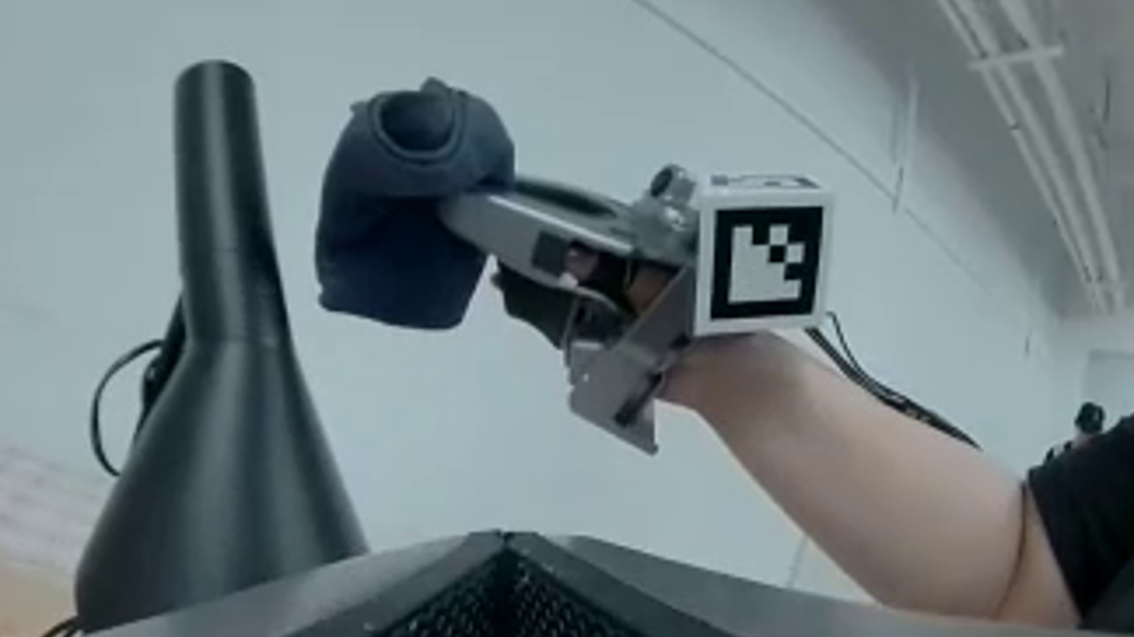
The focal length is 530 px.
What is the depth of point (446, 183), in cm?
25.4
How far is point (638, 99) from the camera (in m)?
1.316
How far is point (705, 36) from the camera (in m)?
1.429
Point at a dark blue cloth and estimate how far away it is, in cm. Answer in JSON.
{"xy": [428, 145], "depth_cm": 25.0}
